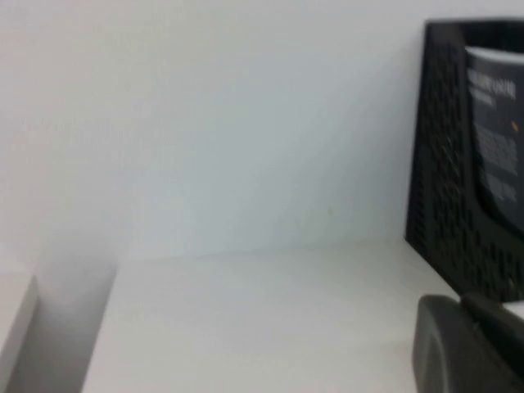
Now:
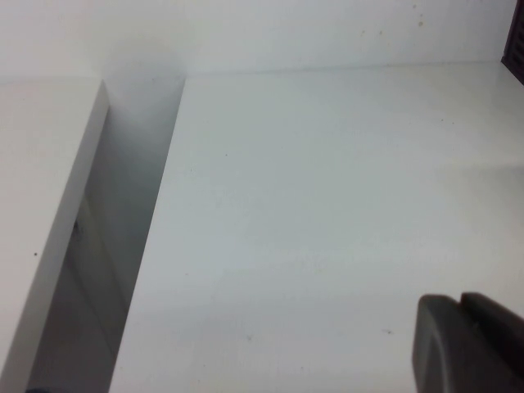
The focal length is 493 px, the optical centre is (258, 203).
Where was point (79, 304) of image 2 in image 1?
out of view
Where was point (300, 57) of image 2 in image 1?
[227, 243]
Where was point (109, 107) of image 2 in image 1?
[38, 300]
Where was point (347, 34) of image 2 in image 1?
[267, 223]
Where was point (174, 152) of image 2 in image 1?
[102, 348]
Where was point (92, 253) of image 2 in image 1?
out of view
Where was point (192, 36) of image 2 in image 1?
[124, 230]
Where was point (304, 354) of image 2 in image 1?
out of view
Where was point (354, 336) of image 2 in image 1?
out of view
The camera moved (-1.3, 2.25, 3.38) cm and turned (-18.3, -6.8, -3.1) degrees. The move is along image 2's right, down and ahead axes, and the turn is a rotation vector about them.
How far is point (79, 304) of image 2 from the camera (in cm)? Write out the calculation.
In image 1: out of view, so can't triangulate
Depth ≈ 66.1 cm
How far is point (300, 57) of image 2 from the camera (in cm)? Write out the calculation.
In image 1: (227, 243)
Lens distortion: small
With the camera's turn undone = (227, 243) rotated by (18.3, 6.8, 3.1) degrees = (288, 83)
Parallax in y = 83 - 57 = 26 px
Pixels from centre = 83 - 203 = -120 px
Depth = (focal length * move down - pixels from centre * move ahead) / parallax = (493 * 2.25 - (-120) * 3.38) / 26 = (1109.25 - (-405.6)) / 26 = 1514.85 / 26 = 58.3 cm
